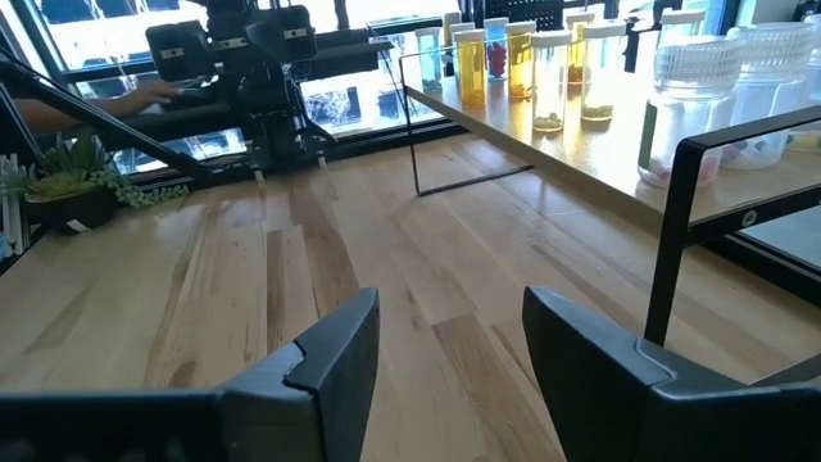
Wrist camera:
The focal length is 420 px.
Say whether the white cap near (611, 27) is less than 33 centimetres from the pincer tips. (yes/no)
yes
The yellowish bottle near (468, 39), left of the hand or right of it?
right
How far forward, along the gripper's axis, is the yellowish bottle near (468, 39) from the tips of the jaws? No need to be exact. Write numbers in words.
twenty-seven centimetres
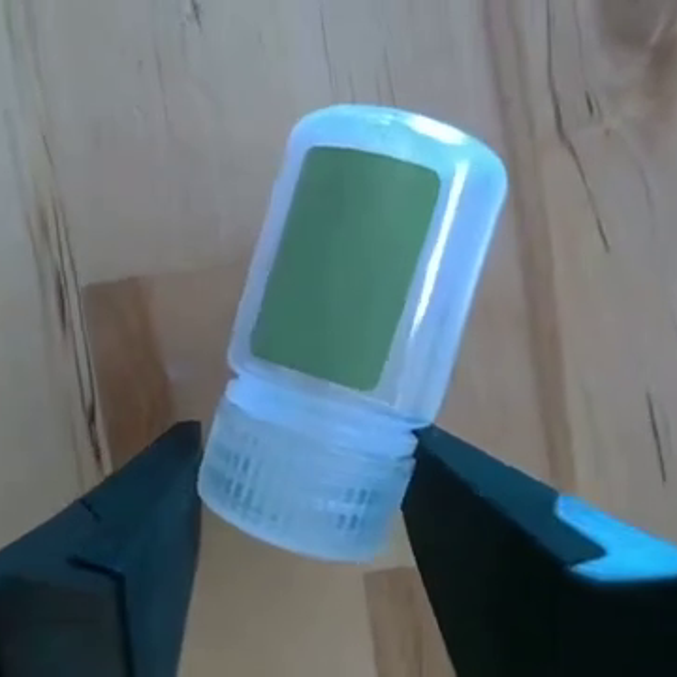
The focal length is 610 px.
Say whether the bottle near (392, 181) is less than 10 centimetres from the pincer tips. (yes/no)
yes
